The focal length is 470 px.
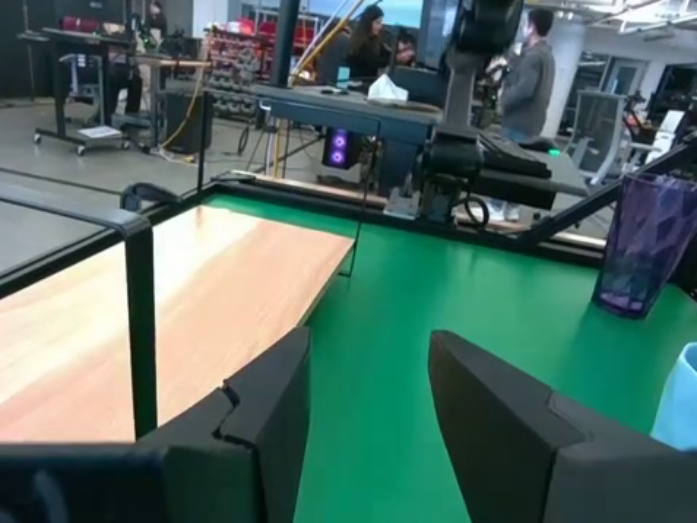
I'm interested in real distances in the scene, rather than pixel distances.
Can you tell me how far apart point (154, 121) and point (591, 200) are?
10.664ft

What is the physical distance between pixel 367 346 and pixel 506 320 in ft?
0.574

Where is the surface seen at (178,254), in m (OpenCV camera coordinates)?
(-0.163, -0.006, 0.448)

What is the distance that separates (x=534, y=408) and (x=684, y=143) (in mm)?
753

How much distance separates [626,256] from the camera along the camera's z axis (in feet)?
1.790

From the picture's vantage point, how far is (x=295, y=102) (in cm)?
103.7

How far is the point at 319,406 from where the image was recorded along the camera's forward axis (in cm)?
33.9

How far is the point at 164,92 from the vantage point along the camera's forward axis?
10.508 feet

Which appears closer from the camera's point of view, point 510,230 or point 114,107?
point 510,230

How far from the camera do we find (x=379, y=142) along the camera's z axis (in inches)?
37.87

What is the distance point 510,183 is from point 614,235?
1.451ft

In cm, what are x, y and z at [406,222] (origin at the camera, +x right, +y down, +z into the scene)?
(9.0, -6.0, 74.0)

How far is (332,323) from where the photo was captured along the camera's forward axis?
0.450 meters

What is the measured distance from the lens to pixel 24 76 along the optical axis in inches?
150.36

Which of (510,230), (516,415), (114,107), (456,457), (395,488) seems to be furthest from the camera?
(114,107)

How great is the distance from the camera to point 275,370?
8.1 centimetres

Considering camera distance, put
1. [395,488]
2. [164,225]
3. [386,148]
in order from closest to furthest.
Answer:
[395,488], [164,225], [386,148]

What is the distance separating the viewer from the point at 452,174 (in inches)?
27.78

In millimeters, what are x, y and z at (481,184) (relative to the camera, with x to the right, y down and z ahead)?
(273, -158, 990)

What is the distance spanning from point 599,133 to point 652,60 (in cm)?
104.5

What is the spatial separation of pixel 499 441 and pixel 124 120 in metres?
3.891

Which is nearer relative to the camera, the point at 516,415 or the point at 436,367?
the point at 516,415

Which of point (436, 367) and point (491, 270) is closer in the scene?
point (436, 367)
